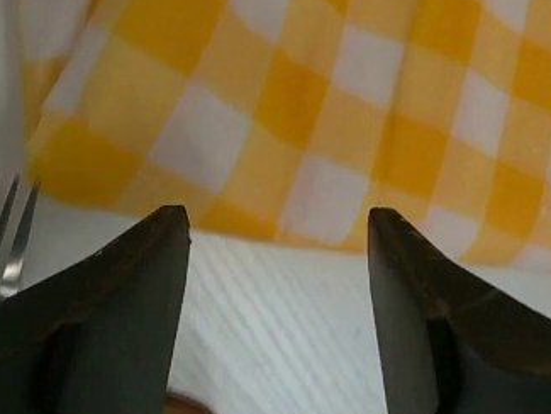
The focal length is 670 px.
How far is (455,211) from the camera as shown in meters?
0.23

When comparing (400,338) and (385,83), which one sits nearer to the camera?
(400,338)

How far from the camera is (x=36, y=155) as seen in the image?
7.19 inches

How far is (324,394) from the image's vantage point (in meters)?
0.25

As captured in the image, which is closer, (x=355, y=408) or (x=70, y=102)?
(x=70, y=102)

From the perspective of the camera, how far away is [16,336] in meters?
0.08

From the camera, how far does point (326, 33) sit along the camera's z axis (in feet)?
0.73

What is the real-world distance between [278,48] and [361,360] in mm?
121

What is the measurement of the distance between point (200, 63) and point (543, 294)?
0.19m

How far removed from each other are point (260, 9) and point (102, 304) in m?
0.13

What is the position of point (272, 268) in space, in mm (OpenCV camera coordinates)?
(-1, 21, 239)

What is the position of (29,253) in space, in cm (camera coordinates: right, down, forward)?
(-7.5, 1.4, 20.8)

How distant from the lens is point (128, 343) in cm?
10.7

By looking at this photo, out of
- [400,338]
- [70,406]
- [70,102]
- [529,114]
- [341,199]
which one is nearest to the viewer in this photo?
[70,406]

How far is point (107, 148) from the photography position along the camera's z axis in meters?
0.18

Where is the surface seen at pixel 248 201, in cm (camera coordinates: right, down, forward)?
(-0.8, -0.2, 20.6)

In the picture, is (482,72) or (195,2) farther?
(482,72)

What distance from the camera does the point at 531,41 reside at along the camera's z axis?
0.25 m

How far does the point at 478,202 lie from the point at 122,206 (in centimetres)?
12.6

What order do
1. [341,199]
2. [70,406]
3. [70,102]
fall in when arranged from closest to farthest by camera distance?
[70,406], [70,102], [341,199]

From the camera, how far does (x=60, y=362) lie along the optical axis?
7.9 cm

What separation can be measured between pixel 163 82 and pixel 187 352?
0.09 metres

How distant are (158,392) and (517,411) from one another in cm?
8.8
